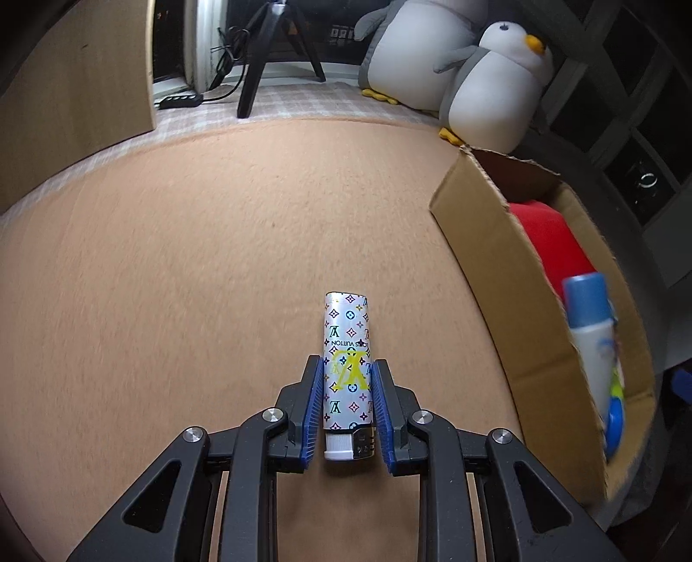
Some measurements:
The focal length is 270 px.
### Give me the depth of the lighter at (347, 363).
approx. 11.9 centimeters

### Which is nearest the camera out of pixel (478, 208) and pixel (266, 444)?
pixel (266, 444)

### From where this photo was taken, how far away is the tan blanket at (195, 267)?
approx. 14.4 centimeters

### Estimate depth: pixel (177, 412).
approx. 10.6 centimeters

### Camera distance of pixel (226, 406)?
approx. 11.5 centimeters

### Distance from camera: which is greater, pixel (556, 349) or pixel (139, 212)?
pixel (139, 212)

### how far is pixel (266, 444) from the lighter at (347, 363) in real life
approx. 5.8 centimeters

